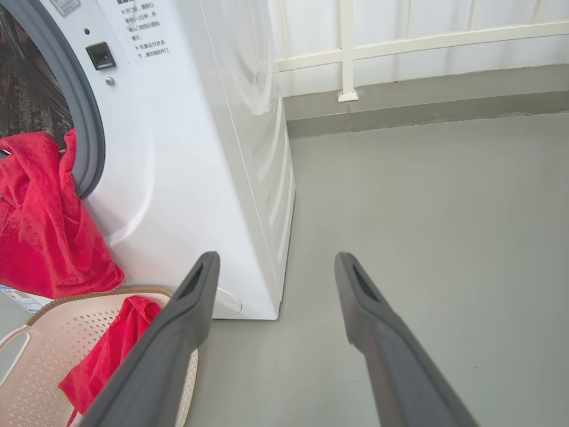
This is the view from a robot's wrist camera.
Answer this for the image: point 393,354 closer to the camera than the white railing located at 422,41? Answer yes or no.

Yes

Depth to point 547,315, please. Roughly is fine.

19 inches

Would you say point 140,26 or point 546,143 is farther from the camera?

Point 546,143

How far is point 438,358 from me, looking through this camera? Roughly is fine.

18 inches

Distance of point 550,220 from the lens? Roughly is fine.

25 inches

